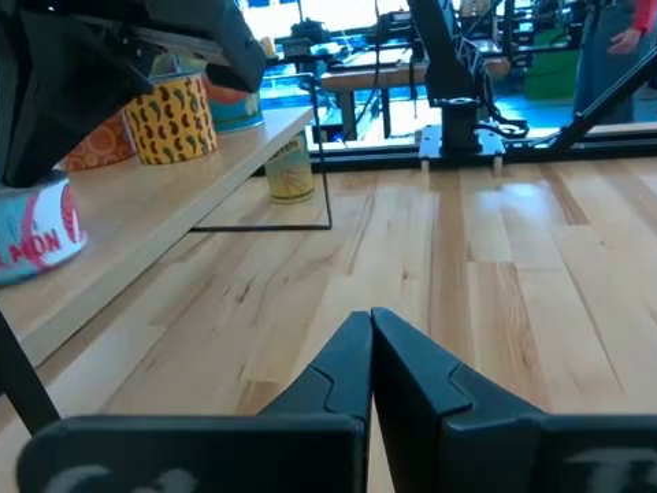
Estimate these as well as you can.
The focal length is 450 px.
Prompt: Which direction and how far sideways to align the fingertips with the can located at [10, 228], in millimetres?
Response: Probably 136 mm left.

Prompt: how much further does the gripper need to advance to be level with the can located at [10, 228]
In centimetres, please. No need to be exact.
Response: About 7 cm along the axis.

